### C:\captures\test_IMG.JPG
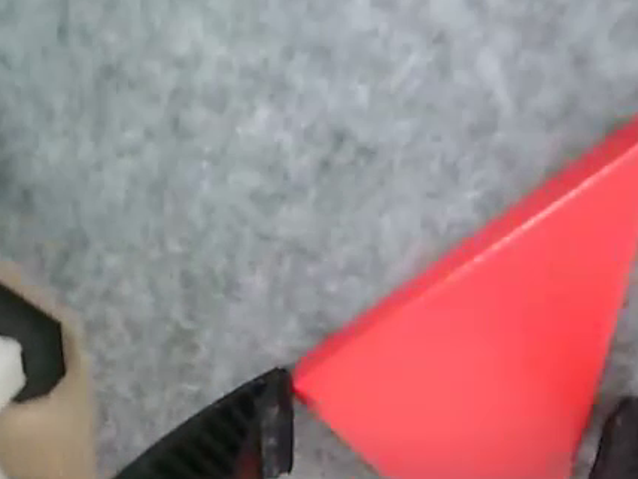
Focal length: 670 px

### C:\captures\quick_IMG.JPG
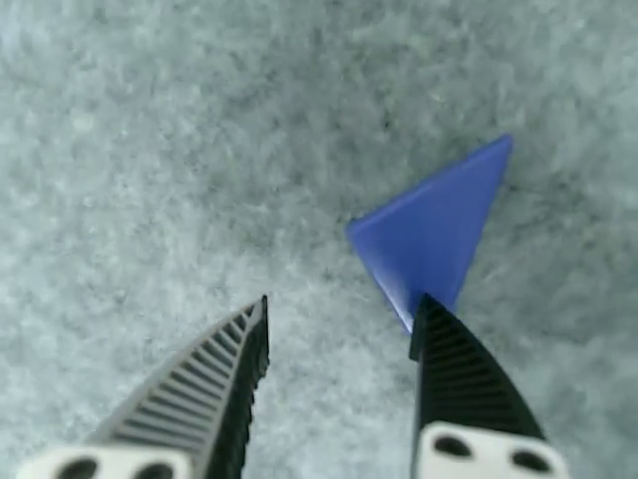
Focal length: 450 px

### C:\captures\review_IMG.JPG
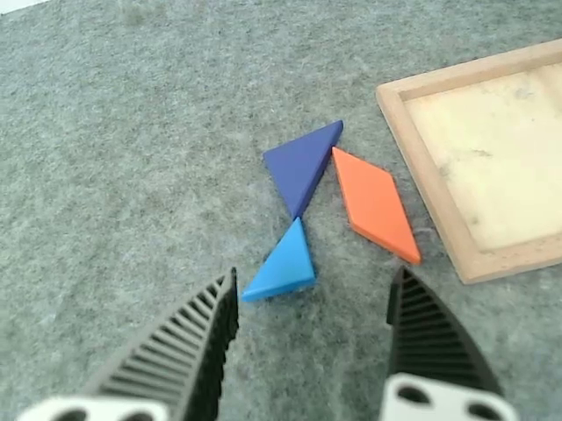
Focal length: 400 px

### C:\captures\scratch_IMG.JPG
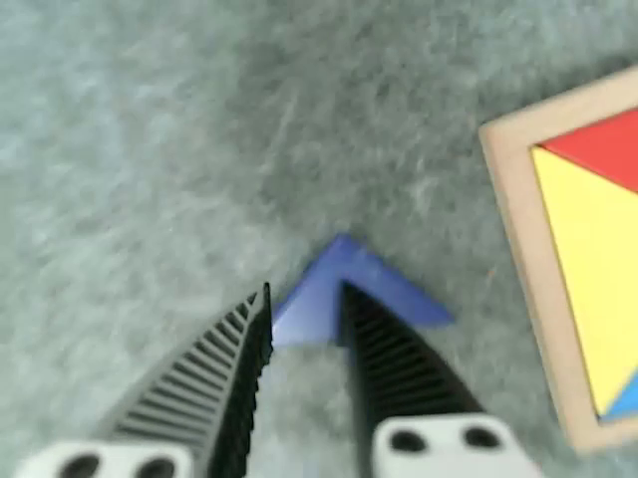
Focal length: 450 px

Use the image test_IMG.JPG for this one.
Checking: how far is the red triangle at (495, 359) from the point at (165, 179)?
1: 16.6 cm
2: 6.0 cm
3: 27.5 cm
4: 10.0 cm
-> 2
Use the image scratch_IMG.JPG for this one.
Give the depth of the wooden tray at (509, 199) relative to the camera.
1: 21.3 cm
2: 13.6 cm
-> 2
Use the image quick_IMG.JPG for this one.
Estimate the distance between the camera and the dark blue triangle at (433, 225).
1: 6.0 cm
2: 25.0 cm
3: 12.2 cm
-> 3
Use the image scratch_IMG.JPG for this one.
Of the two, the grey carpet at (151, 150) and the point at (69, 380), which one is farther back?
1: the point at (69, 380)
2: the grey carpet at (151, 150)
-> 1
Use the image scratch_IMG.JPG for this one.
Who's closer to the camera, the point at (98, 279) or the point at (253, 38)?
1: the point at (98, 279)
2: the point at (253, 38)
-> 2
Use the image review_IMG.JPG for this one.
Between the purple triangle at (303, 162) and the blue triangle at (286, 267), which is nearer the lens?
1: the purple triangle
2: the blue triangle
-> 2
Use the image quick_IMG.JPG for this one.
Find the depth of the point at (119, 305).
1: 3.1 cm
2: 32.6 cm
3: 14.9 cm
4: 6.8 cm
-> 3
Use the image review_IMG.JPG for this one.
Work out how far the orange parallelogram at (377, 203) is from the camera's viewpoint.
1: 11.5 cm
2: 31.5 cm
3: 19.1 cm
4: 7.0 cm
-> 3
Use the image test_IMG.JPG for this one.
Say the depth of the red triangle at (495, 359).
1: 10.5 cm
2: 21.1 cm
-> 1
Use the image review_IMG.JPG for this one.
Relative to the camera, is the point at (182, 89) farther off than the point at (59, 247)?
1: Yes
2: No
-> 1
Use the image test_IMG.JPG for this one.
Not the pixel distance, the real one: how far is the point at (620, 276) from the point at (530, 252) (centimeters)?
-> 1.4 cm
